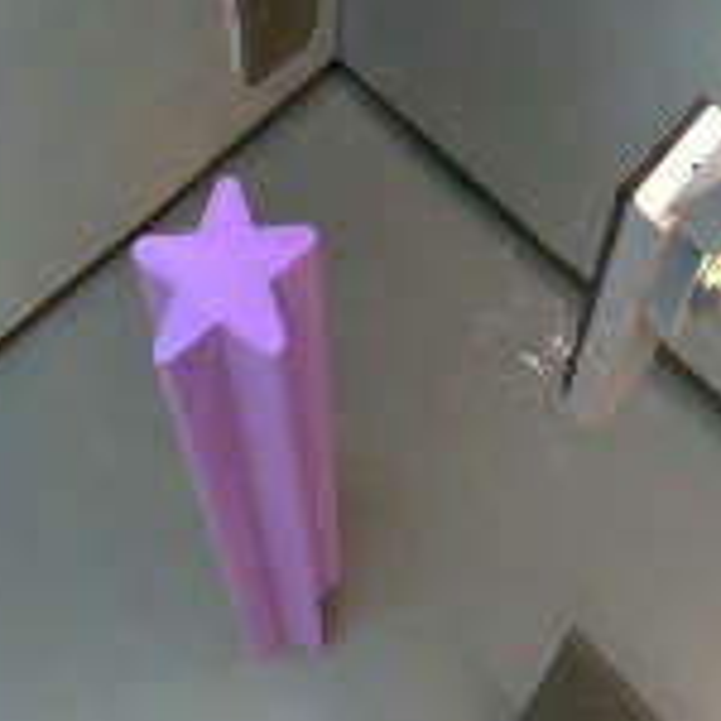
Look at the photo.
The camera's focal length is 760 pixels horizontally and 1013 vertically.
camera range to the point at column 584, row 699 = 0.248 m
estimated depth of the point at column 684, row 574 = 0.297 m
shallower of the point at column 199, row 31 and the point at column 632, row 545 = The point at column 632, row 545
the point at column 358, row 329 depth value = 0.354 m
